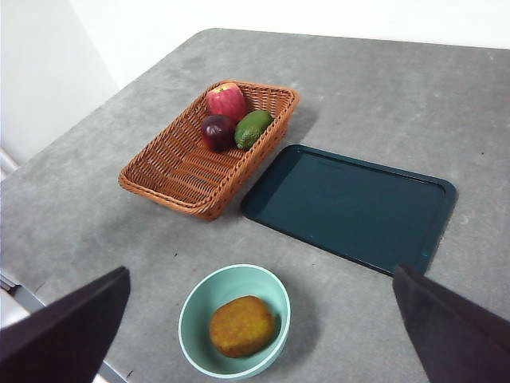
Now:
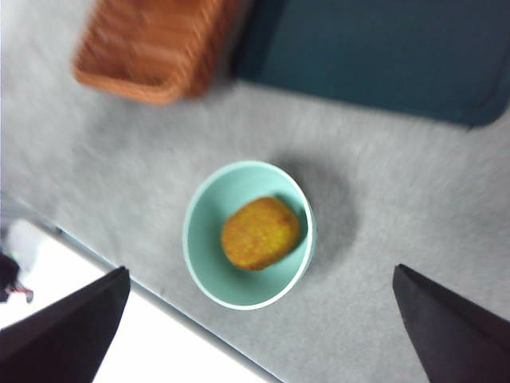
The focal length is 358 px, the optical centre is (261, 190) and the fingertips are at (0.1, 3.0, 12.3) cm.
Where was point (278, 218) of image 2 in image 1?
[262, 312]
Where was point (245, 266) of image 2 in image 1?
[226, 347]
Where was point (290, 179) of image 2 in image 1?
[278, 282]
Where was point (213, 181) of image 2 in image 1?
[215, 275]
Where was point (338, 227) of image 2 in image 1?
[303, 336]
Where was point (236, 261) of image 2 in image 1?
[219, 342]
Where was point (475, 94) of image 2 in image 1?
[405, 259]
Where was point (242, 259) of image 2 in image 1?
[225, 340]
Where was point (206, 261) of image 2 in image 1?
[192, 341]
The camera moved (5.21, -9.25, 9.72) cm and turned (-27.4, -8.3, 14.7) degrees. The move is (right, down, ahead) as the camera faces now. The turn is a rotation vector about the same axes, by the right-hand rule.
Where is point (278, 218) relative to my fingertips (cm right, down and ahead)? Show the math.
Match in image 1: (262, 312)
Lens distortion: small
Corrected for the turn = (262, 312) rotated by (27.4, 8.3, -14.7) degrees = (322, 127)
Disparity in y = 127 - 218 = -91 px
Pixels from centre = 127 - 190 = -63 px
Depth = (focal length · move down - pixels from centre · move ahead) / disparity = (358 · (-9.25) - (-63) · 9.72) / (-91) = (-3311.5 - (-612.36)) / (-91) = -2699.14 / (-91) = 29.7 cm
Right of the camera = (x - centre x) · depth / focal length = (278 - 261) · 29.7 / 358 = 1.4 cm
Down from the camera = (y - centre y) · depth / focal length = (218 - 190) · 29.7 / 358 = 2.3 cm
Offset = (right, down, depth) - fingertips = (1.4, 2.3, 29.7) - (0.1, 3.0, 12.3) = (1.3, -0.7, 17.4) cm
Would closing now pinch that exact spot? no
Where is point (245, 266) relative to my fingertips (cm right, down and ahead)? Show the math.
Match in image 1: (226, 347)
Lens distortion: small
Corrected for the turn = (226, 347) rotated by (27.4, 8.3, -14.7) degrees = (296, 165)
Disparity in y = 165 - 266 = -101 px
Pixels from centre = 165 - 190 = -25 px
Depth = (focal length · move down - pixels from centre · move ahead) / disparity = (358 · (-9.25) - (-25) · 9.72) / (-101) = (-3311.5 - (-243)) / (-101) = -3068.5 / (-101) = 30.4 cm
Right of the camera = (x - centre x) · depth / focal length = (245 - 261) · 30.4 / 358 = -1.4 cm
Down from the camera = (y - centre y) · depth / focal length = (266 - 190) · 30.4 / 358 = 6.5 cm
Offset = (right, down, depth) - fingertips = (-1.4, 6.5, 30.4) - (0.1, 3.0, 12.3) = (-1.5, 3.5, 18.1) cm
Would closing now pinch that exact spot? no
